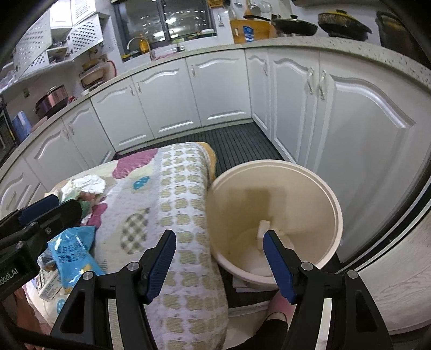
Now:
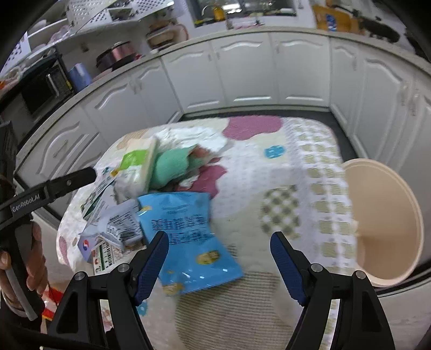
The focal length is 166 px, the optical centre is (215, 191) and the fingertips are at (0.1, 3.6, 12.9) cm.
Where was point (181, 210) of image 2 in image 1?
[71, 239]
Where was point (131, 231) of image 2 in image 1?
[49, 257]
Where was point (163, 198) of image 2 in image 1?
[63, 232]
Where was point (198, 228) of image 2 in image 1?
[79, 249]
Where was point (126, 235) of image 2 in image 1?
[46, 259]
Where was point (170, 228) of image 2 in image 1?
[66, 251]
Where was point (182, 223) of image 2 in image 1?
[72, 247]
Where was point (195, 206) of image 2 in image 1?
[78, 236]
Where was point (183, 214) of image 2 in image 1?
[72, 241]
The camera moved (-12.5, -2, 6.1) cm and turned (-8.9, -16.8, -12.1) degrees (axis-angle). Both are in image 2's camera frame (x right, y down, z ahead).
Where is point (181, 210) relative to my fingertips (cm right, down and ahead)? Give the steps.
In image 1: (71, 239)
Lens distortion: too large to triangulate
Estimated depth ≈ 16.9 cm
Right of the camera = (x - centre x) * depth / focal length = (181 - 215) * 16.9 / 166 = -3.5 cm
Down from the camera = (y - centre y) * depth / focal length = (210 - 191) * 16.9 / 166 = 1.9 cm
Offset = (right, down, depth) - fingertips = (-3.5, 1.9, 16.9) - (0.1, 3.6, 12.9) = (-3.6, -1.7, 4.0) cm
Is that point where the fingertips would close? no
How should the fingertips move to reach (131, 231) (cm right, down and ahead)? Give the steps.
In image 1: (49, 257)
Lens distortion: too large to triangulate
Estimated depth ≈ 16.2 cm
Right of the camera ≈ -9.2 cm
Down from the camera ≈ 4.4 cm
Offset = (right, down, depth) - fingertips = (-9.2, 4.4, 16.2) - (0.1, 3.6, 12.9) = (-9.3, 0.8, 3.3) cm
Is that point where the fingertips would close? no
